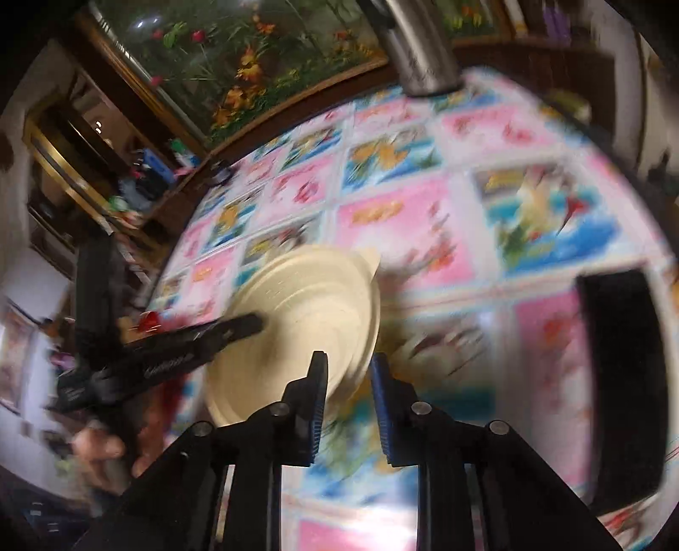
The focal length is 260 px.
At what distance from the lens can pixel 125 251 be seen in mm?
1675

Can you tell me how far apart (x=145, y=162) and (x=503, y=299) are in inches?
83.03

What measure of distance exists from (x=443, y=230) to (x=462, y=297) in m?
0.065

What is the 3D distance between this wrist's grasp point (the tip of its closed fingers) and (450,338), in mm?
74

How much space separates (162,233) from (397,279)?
2316 millimetres

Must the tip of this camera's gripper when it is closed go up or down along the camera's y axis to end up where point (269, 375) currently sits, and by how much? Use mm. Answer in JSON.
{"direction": "down", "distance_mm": 28}

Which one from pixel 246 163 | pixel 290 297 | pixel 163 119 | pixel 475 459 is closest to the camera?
pixel 475 459

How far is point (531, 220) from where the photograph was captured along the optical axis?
168mm

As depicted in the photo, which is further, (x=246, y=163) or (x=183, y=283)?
(x=246, y=163)

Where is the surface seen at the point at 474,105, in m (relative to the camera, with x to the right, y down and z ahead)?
(0.197, -0.288, 0.290)

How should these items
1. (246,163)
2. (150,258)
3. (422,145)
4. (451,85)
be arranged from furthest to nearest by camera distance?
1. (150,258)
2. (246,163)
3. (451,85)
4. (422,145)

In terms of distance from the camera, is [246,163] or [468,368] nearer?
[468,368]

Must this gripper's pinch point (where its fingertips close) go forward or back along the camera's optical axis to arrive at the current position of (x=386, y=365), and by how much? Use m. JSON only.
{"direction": "back", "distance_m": 0.022}

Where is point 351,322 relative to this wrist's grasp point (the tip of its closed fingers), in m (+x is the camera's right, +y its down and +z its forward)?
(0.002, -0.016, 0.049)

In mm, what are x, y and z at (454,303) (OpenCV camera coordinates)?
(75, 8, 170)

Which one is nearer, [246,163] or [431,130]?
[431,130]

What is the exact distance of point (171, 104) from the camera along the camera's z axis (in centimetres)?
97.4

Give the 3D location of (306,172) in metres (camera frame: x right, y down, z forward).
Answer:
(-0.064, -0.190, 0.381)

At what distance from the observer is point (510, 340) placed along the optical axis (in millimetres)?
139

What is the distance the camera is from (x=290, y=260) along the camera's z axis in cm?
19.9

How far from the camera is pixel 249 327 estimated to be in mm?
195

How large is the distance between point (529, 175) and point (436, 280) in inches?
5.95

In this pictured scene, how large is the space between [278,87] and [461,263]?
139.3 centimetres

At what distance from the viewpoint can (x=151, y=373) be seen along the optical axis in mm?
110

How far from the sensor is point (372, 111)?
41.7 centimetres

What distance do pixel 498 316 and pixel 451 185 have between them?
14.3 centimetres

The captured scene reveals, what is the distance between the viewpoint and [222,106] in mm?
1055
